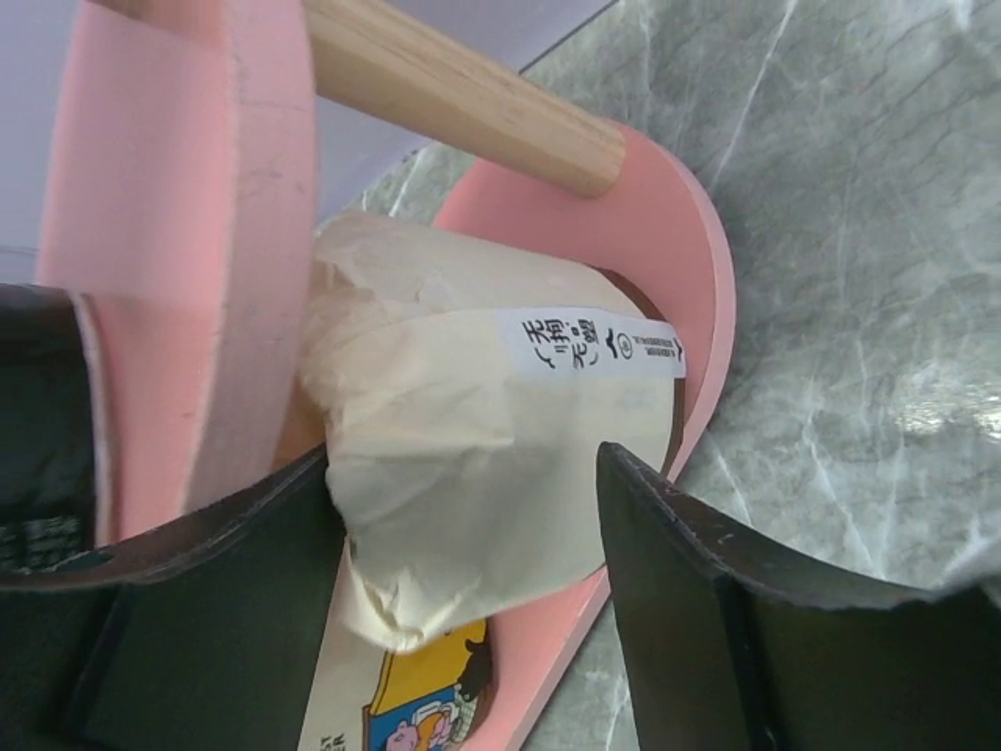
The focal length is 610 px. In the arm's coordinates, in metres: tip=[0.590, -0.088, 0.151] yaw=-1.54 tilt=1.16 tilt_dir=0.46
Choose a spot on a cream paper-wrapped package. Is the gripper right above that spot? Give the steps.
Cream paper-wrapped package: at (471, 368)
Going straight down, the gripper lands at: (474, 452)
Error right in the picture ~ 0.007 m
Error up in the picture ~ 0.020 m
Picture right, in the arm's axes = (cos(yaw), sin(yaw)) = (cos(-1.54), sin(-1.54)) = (0.031, -1.000)
Picture up, in the arm's axes = (-sin(yaw), cos(yaw)) = (1.000, 0.031)
Move = error right * picture right + error up * picture up = 0.007 * (0.031, -1.000) + 0.020 * (1.000, 0.031) = (0.020, -0.006) m
New position = tip + move = (0.590, -0.088) + (0.020, -0.006) = (0.610, -0.094) m
Length of the move = sqrt(0.020**2 + (-0.006)**2) = 0.021 m
Lined up (within 0.02 m)? 0.021 >= 0.02, so no
